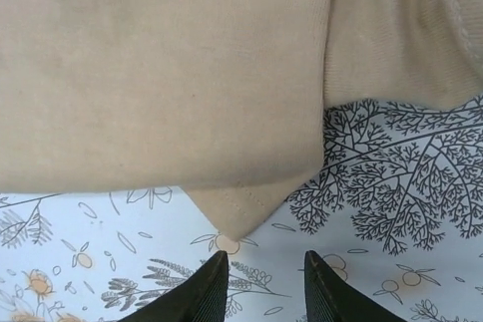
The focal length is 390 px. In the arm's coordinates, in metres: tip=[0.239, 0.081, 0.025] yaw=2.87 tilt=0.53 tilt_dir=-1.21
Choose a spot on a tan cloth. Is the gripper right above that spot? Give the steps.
Tan cloth: pixel (127, 61)
Going straight down, the gripper lands at: (278, 240)
Offset right in the picture: about -0.046 m
Offset up in the picture: about 0.070 m
Picture right, in the arm's axes = (cos(yaw), sin(yaw)) = (cos(2.87), sin(2.87)) = (-0.963, 0.268)
Picture up, in the arm's axes = (-sin(yaw), cos(yaw)) = (-0.268, -0.963)
Move = offset right * picture right + offset up * picture up = -0.046 * (-0.963, 0.268) + 0.070 * (-0.268, -0.963) = (0.026, -0.080) m
New position = tip + move = (0.239, 0.081) + (0.026, -0.080) = (0.265, 0.001) m
Length of the move = sqrt(0.026^2 + (-0.080)^2) = 0.084 m
Lined up (within 0.02 m)? 0.084 >= 0.02, so no
